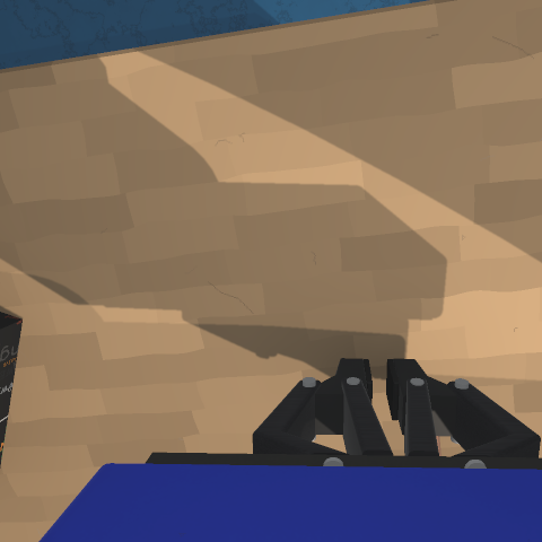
### Say how far the tool tip is from the surface at column 352, row 346. In inches, please. Answer in a sentence.
The fingertips are 0.6 in from the surface at column 352, row 346.

### Is the surface at column 20, row 125 to the gripper's left or to its right? Tell me briefly.
From what I can see, left.

### State the up/down offset of the surface at column 20, row 125 from the gripper's pointing line in the gripper frame. In inches, please. Tell me briefly.
Around 3.8 in up, I think.

